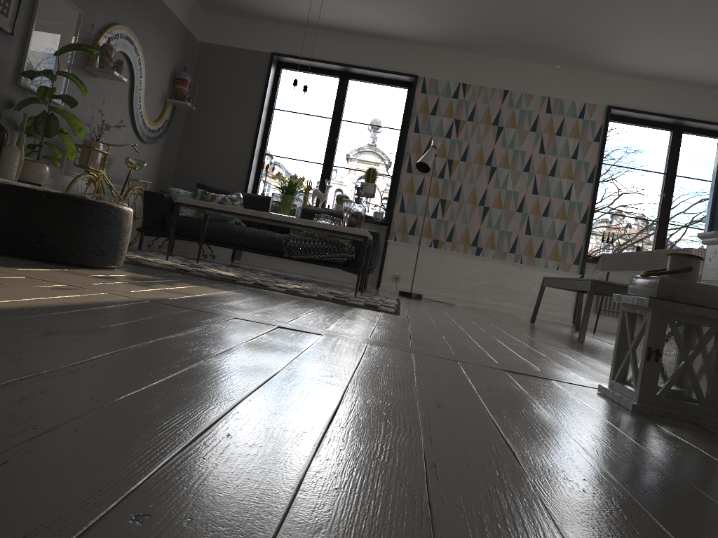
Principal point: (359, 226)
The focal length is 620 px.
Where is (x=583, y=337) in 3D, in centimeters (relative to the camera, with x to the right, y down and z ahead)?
(157, 78, 434)

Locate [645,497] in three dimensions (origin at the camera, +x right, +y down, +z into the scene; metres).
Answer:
(0.44, 0.41, 0.95)

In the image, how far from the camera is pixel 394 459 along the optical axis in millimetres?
901

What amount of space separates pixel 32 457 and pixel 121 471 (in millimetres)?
95

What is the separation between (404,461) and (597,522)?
27cm

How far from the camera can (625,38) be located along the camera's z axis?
6316mm

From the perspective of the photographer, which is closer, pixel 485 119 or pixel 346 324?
pixel 346 324

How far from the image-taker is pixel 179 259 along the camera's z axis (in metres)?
5.21

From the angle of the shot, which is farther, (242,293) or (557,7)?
(557,7)

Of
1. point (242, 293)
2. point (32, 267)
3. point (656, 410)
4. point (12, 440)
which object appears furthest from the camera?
point (242, 293)

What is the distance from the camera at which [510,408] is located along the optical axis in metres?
1.44

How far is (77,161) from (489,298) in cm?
463

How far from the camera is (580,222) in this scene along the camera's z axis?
728 cm

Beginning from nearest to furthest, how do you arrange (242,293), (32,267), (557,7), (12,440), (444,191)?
(12,440)
(32,267)
(242,293)
(557,7)
(444,191)

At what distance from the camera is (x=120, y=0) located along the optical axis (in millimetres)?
5735

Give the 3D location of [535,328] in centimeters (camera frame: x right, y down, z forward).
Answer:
(143, 83, 502)

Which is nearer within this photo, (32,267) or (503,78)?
(32,267)

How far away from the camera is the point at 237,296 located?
3027 mm

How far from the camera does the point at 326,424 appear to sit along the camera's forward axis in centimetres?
103

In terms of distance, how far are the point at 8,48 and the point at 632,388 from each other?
14.7ft

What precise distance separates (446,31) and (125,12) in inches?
133

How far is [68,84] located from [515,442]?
16.7 feet

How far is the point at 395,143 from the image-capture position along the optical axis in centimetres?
3874
